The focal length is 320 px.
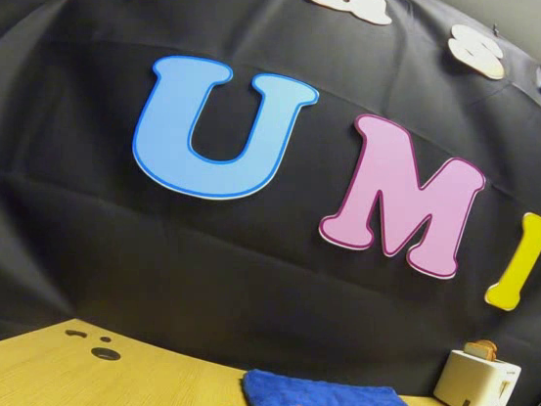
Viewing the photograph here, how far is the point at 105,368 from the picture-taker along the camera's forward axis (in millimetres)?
393

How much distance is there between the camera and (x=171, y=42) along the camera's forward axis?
626mm

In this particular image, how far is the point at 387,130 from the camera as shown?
66.3 centimetres

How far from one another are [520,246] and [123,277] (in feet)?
3.211

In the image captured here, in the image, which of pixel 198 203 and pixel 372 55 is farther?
pixel 372 55

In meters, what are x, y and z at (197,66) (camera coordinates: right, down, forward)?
(-0.156, -0.354, 0.628)

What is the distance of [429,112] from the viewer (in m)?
0.689

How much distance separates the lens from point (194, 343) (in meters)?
0.589

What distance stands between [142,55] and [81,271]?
56.4 cm

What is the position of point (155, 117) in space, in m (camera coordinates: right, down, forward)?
(-0.230, -0.208, 0.599)

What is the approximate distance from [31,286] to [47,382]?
36.6 centimetres

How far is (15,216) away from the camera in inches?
20.88

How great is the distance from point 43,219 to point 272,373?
609mm

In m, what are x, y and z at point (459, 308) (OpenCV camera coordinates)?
(0.462, 0.264, 0.627)

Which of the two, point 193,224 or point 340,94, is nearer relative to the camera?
point 193,224

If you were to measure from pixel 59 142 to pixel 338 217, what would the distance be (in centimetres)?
62.3

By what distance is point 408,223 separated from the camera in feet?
2.090

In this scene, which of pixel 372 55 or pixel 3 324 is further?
pixel 372 55

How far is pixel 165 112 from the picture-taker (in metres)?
0.604

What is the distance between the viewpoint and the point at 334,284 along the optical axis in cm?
61.3

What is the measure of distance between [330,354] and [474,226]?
1.610 feet
